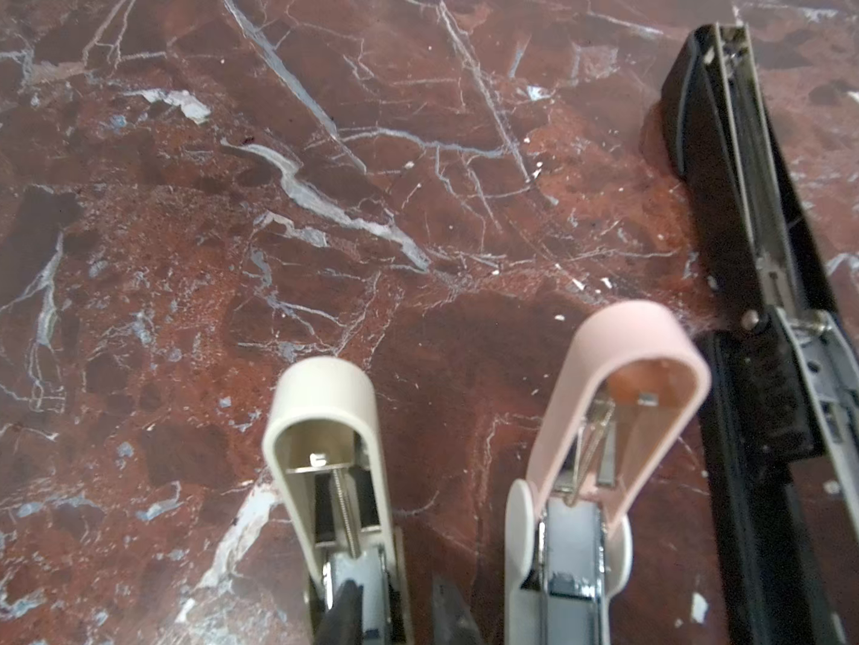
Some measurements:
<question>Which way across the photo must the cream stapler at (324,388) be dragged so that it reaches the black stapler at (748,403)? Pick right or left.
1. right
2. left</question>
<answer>1</answer>
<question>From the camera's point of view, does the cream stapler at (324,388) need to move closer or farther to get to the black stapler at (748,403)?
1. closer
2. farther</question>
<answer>2</answer>
